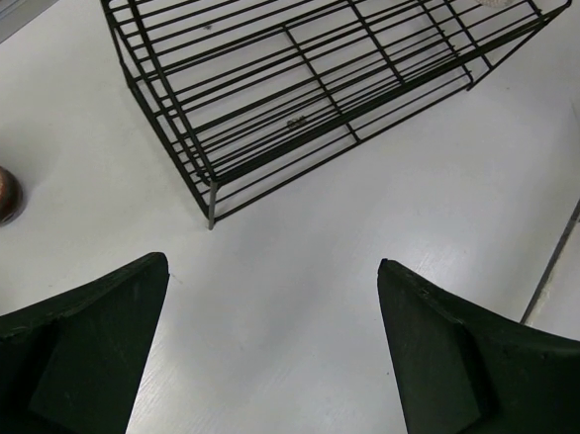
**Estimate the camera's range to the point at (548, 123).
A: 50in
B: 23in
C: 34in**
B

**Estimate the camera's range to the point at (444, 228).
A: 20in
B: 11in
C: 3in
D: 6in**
A

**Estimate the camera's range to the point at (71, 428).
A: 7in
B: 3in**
B

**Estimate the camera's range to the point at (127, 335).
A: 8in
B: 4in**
B

